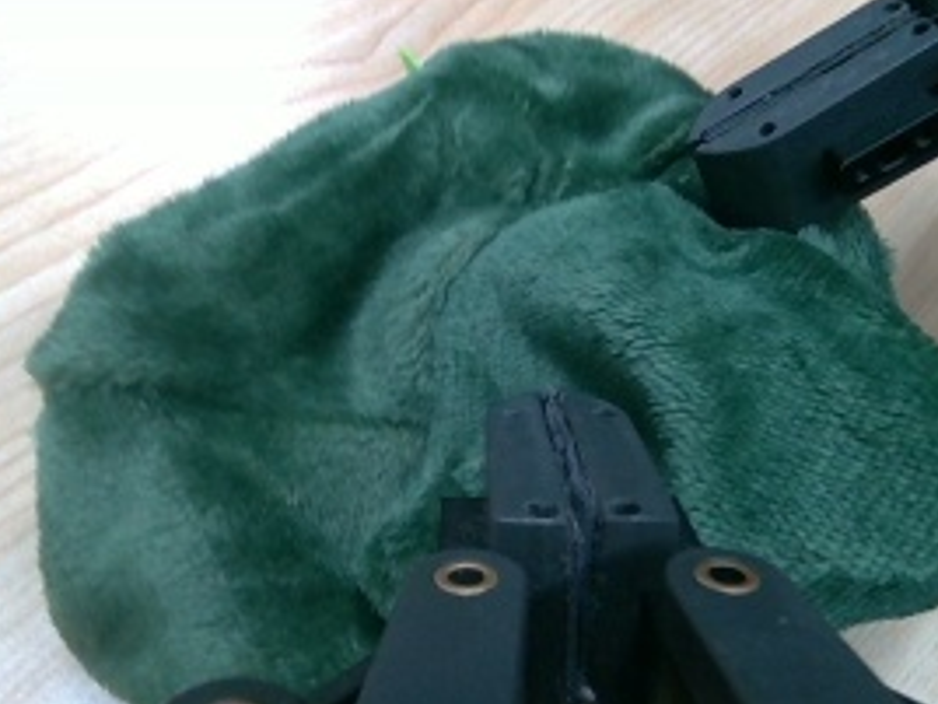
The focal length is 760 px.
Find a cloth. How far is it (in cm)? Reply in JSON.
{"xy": [460, 253], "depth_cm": 13.5}
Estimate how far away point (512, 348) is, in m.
0.111
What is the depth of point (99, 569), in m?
0.114
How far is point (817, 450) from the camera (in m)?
0.096
